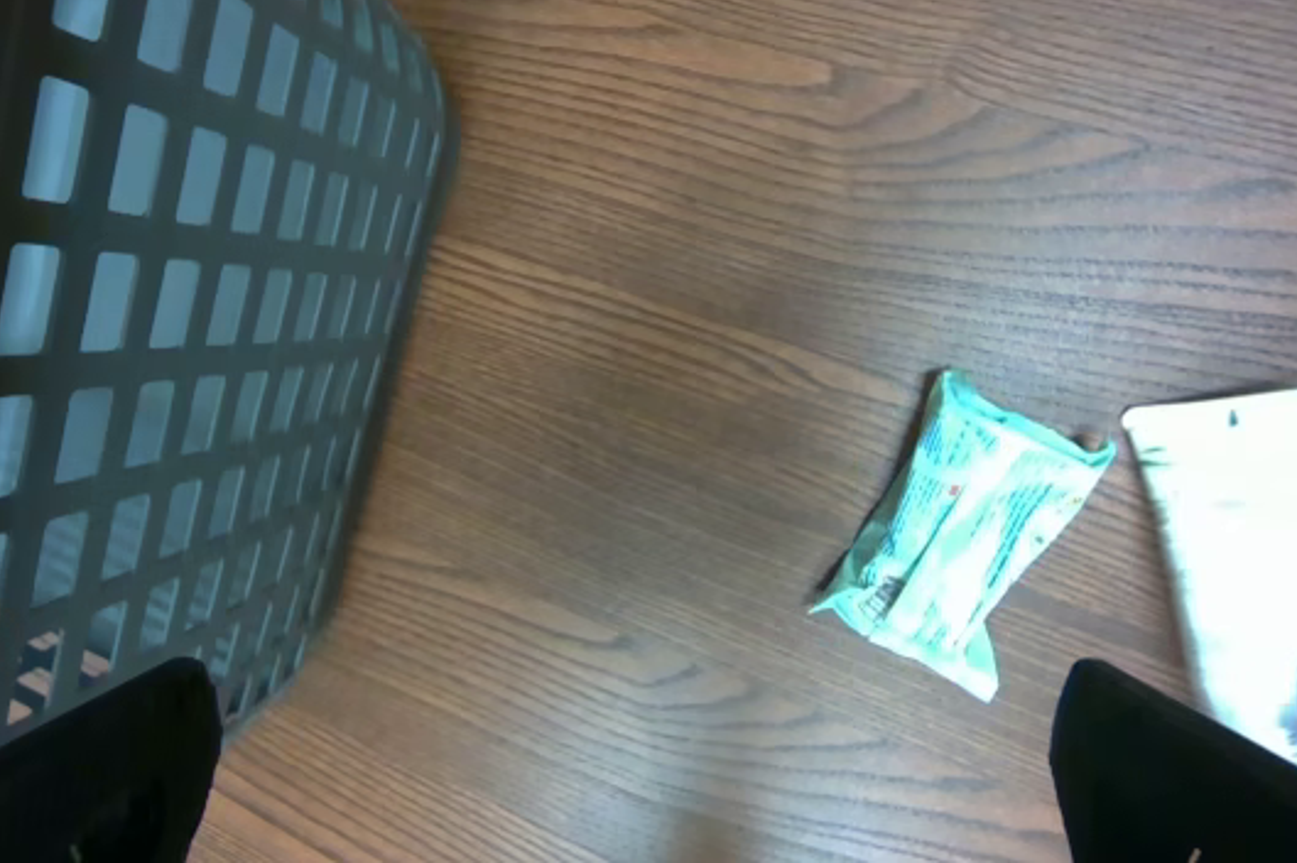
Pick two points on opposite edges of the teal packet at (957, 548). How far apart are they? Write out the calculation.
True size ≈ 11.6 cm
Endpoints: (903, 652), (1025, 420)
Size in pixels = √((1025 − 903)² + (652 − 420)²) = 262 px
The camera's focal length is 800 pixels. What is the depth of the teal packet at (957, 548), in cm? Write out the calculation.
Depth = focal length × true size / size in pixels = 800 × 11.6 / 262 = 35.4 cm
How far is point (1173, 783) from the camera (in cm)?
7.1
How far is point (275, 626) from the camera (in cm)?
37.4
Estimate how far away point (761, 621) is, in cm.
38.5
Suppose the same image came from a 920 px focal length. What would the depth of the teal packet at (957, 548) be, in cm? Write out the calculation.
Depth = focal length × true size / size in pixels = 920 × 11.6 / 262 = 40.7 cm
